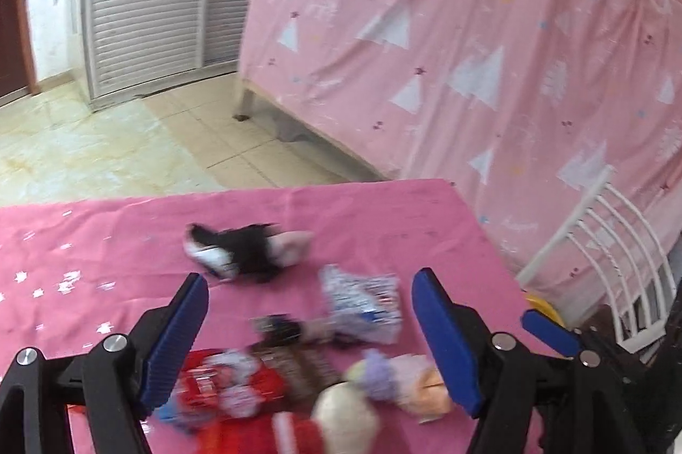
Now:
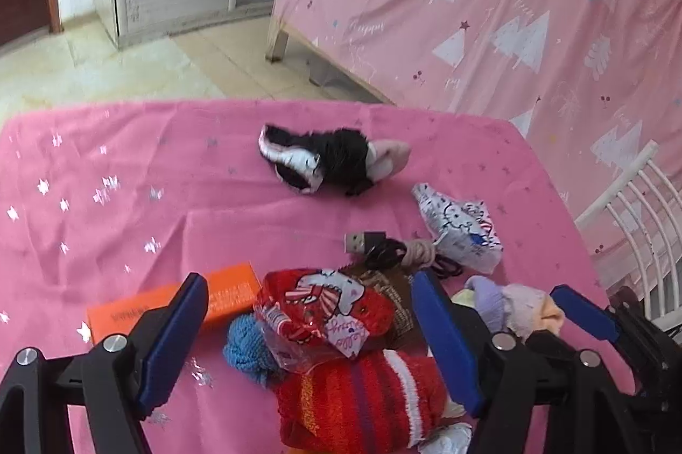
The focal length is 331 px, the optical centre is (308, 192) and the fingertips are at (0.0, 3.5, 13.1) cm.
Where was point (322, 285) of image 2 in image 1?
[221, 363]
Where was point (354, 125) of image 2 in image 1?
[271, 214]
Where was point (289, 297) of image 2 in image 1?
[191, 373]
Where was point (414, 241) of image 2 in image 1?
[314, 321]
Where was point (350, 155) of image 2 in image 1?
[253, 250]
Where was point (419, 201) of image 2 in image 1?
[324, 283]
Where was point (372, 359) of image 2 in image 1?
[262, 419]
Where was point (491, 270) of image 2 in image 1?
[391, 341]
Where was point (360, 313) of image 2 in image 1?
[254, 384]
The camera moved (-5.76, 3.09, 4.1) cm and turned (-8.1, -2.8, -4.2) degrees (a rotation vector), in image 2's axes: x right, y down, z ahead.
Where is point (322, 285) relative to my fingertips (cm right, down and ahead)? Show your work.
In image 1: (221, 363)
Lens distortion: too large to triangulate
Estimated depth ≈ 15.5 cm
Right of the camera ≈ 0.7 cm
Down from the camera ≈ 4.5 cm
Offset = (right, down, depth) − fingertips = (0.7, 4.5, 15.5) − (0.0, 3.5, 13.1) = (0.7, 1.0, 2.4) cm
If I closed now, would that point be between the fingertips? no
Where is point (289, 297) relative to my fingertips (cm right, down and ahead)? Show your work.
In image 1: (191, 373)
Lens distortion: too large to triangulate
Estimated depth ≈ 14.2 cm
Right of the camera ≈ -0.8 cm
Down from the camera ≈ 4.7 cm
Offset = (right, down, depth) − fingertips = (-0.8, 4.7, 14.2) − (0.0, 3.5, 13.1) = (-0.8, 1.2, 1.1) cm
If I closed now, would that point be between the fingertips? maybe
